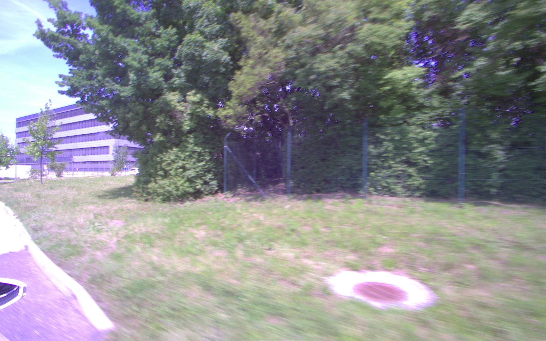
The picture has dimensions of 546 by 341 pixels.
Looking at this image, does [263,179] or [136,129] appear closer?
[136,129]

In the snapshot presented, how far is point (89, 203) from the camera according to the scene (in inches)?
419

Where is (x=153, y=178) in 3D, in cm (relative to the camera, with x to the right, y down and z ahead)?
(-479, 12, 1115)

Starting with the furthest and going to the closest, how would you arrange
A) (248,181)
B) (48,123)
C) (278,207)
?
1. (48,123)
2. (248,181)
3. (278,207)

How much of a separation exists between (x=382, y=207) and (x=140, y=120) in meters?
9.20

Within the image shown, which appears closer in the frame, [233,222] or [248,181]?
[233,222]

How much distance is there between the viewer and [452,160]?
857 centimetres

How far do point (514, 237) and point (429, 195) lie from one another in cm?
419

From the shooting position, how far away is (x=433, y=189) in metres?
8.90

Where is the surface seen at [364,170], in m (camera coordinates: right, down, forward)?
(3.32, -0.19, 10.10)

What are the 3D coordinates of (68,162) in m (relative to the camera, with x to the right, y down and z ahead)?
(-29.25, -1.78, 39.83)

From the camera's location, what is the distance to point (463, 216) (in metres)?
6.45

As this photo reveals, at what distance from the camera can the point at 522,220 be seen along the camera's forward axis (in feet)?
19.4

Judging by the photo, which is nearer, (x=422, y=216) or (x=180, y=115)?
(x=422, y=216)

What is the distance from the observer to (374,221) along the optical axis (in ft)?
22.1

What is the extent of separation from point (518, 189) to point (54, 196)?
18.0 metres

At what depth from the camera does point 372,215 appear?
714 centimetres

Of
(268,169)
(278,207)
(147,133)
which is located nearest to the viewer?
(278,207)

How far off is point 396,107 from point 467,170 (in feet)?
9.40

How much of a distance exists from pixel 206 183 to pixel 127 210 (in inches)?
130

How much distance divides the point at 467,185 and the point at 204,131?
9.49m

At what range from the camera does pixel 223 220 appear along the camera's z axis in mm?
7208

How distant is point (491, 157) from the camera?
813 cm
